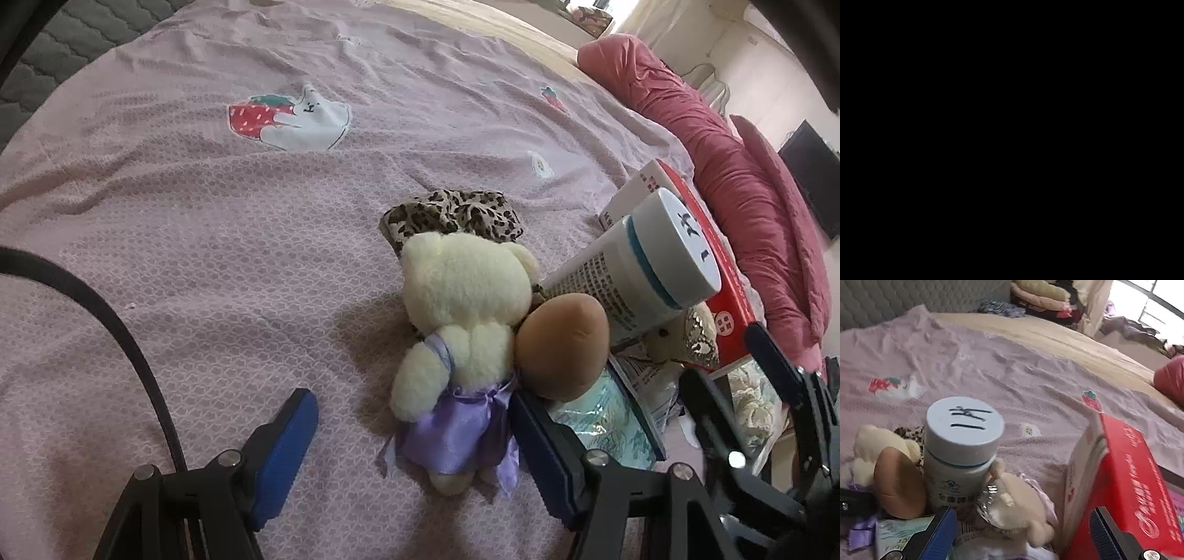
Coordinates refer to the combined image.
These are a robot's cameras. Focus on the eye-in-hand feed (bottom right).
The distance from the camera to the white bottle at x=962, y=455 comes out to 12.3 centimetres.
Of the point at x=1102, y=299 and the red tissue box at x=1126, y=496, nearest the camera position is the red tissue box at x=1126, y=496.
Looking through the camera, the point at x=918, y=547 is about 7.5 centimetres away.
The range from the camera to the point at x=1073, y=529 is 16.7 centimetres.
